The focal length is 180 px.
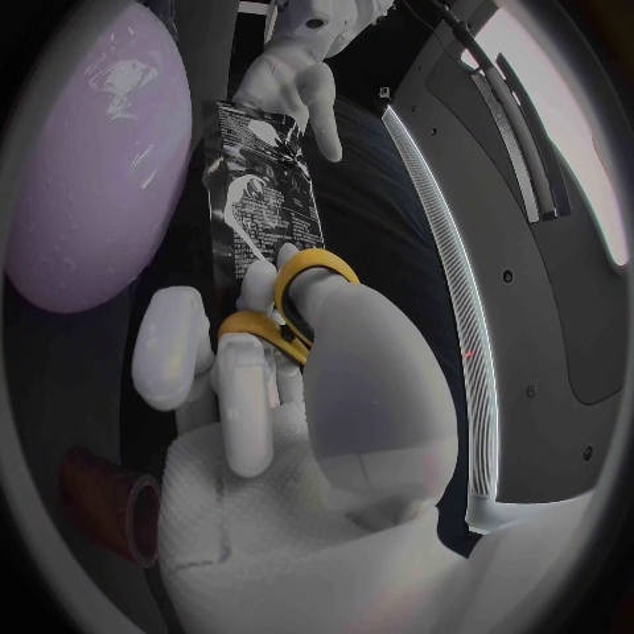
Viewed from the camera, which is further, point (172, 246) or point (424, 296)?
point (424, 296)

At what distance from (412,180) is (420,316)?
1274 mm

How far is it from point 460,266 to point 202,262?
5.356ft

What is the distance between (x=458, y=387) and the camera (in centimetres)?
94.3

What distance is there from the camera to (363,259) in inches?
35.18

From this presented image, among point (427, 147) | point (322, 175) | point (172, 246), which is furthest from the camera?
point (427, 147)

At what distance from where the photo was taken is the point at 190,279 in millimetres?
527

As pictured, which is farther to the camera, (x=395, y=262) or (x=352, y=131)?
(x=352, y=131)

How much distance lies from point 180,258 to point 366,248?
877 millimetres

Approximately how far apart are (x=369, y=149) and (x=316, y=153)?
2.318 feet

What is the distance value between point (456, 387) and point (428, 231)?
3.416 ft

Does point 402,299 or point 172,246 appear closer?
point 172,246

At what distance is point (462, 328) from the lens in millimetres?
1049

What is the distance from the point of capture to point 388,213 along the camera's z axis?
43.33 inches

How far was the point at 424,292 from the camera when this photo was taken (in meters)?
1.04

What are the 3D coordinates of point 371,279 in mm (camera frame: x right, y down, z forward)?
(308, -151, 884)

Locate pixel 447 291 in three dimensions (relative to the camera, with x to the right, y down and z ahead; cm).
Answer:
(107.2, -15.6, 117.0)

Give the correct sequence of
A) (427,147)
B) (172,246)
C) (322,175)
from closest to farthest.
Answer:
(172,246) → (322,175) → (427,147)

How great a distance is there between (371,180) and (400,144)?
3.523ft

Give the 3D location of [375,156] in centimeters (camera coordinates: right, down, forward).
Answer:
(57.8, -116.4, 131.2)

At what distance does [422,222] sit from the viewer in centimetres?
128.6

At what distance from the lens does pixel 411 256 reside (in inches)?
42.40

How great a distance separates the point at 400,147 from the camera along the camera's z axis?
5.112ft
